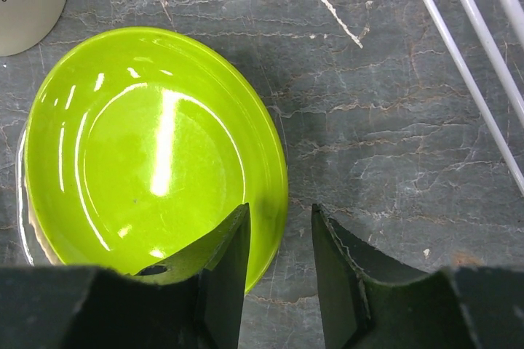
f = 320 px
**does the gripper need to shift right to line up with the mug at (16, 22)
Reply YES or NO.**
NO

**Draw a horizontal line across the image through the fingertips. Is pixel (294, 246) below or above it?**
Below

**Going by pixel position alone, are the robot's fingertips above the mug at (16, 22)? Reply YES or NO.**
NO

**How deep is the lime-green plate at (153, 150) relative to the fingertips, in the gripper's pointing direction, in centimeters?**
About 4.0 centimeters

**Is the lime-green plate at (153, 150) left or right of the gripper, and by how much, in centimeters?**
Left by 7.1 centimeters

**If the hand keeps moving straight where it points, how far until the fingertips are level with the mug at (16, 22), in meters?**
About 0.093 meters

